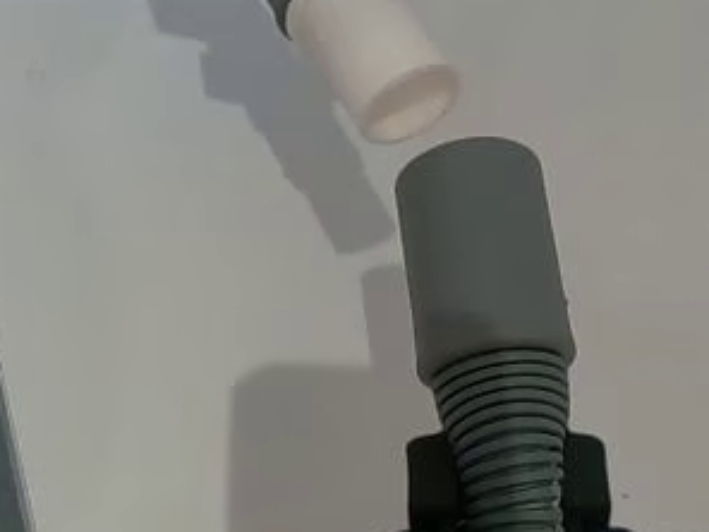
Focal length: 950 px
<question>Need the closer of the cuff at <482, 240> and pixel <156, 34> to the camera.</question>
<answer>The cuff at <482, 240>.</answer>
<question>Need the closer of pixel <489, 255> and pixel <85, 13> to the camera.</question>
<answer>Pixel <489, 255>.</answer>
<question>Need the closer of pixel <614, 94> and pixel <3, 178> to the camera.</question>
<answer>Pixel <3, 178>.</answer>
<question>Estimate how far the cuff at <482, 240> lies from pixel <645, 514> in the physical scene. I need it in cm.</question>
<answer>About 15.3 centimetres.</answer>
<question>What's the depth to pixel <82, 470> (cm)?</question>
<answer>About 25.3 centimetres.</answer>
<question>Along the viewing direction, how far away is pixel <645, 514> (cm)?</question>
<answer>About 27.6 centimetres.</answer>
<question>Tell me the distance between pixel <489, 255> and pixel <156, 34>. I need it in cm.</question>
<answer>About 21.7 centimetres.</answer>
